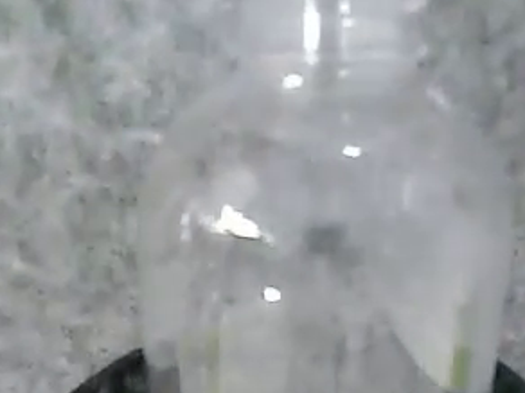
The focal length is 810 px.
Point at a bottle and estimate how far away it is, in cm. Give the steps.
Position in the image: (324, 237)
Edges: (142, 295), (504, 295)
Span in pixels = 504 − 142 = 362 px
Actual span ≈ 5.4 cm
Distance from the camera = focal length × actual span / span in pixels = 810 × 5.4 / 362 = 12.1 cm
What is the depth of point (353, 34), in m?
0.103
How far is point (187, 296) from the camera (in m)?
0.117
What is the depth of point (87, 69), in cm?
11.4
